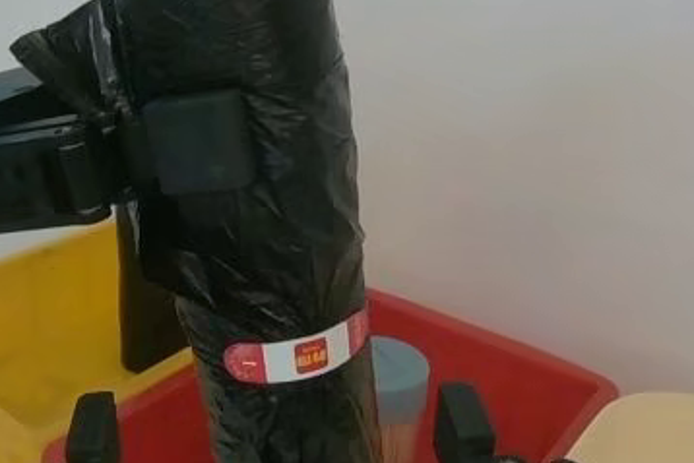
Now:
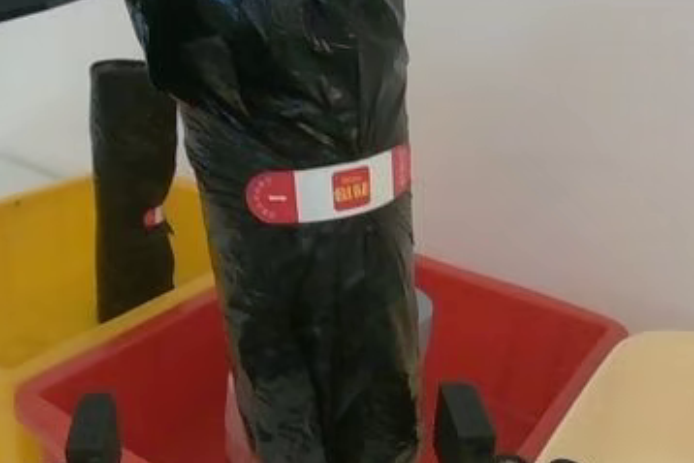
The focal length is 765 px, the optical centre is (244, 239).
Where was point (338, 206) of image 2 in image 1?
[300, 370]
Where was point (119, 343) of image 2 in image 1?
[132, 405]
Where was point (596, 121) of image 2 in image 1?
[592, 181]
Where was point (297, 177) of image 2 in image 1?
[265, 347]
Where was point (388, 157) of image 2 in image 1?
[344, 327]
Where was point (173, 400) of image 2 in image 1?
[188, 450]
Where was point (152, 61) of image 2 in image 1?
[143, 252]
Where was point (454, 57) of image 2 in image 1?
[458, 115]
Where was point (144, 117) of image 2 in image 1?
hidden
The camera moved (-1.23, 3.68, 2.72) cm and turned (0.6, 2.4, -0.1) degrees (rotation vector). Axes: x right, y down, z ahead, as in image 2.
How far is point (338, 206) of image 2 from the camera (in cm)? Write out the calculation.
In image 1: (300, 370)
Lens distortion: small
With the camera's turn undone = (300, 370) rotated by (-0.6, -2.4, 0.1) degrees = (268, 378)
Parallax in y = 378 - 206 = 172 px
Pixels from centre = 378 - 239 = 139 px
Depth = (focal length · move down - pixels from centre · move ahead) / parallax = (765 · 3.68 - 139 · 2.72) / 172 = (2815.2 - 378.08) / 172 = 2437.12 / 172 = 14.2 cm
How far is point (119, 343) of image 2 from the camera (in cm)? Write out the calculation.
In image 1: (132, 405)
Lens distortion: small
With the camera's turn undone = (132, 405) rotated by (-0.6, -2.4, 0.1) degrees = (98, 414)
Parallax in y = 414 - 343 = 71 px
Pixels from centre = 414 - 239 = 175 px
Depth = (focal length · move down - pixels from centre · move ahead) / parallax = (765 · 3.68 - 175 · 2.72) / 71 = (2815.2 - 476) / 71 = 2339.2 / 71 = 32.9 cm
